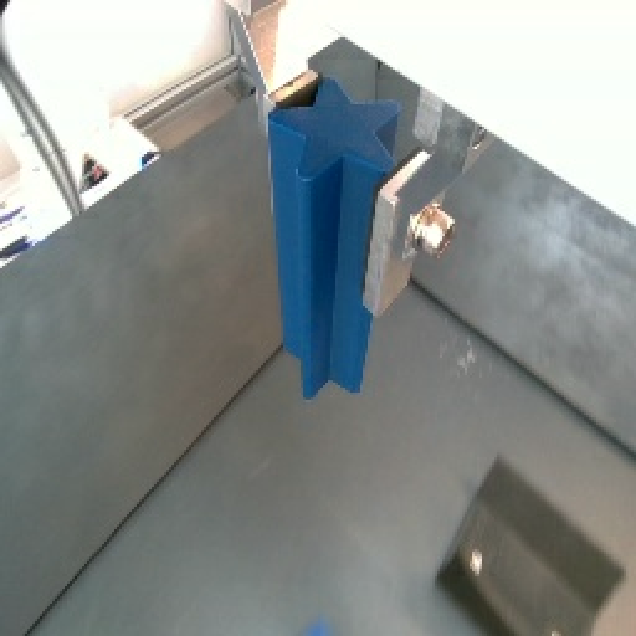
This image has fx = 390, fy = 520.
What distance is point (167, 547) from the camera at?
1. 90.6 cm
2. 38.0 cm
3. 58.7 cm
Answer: 2
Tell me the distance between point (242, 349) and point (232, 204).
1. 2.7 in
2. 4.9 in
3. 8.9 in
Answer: 2
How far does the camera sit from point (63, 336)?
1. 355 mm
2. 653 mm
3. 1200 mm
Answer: 1
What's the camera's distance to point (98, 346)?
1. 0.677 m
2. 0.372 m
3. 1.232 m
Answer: 2
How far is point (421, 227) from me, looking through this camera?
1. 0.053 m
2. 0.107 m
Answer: 2
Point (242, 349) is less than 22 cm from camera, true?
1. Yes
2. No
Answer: 2
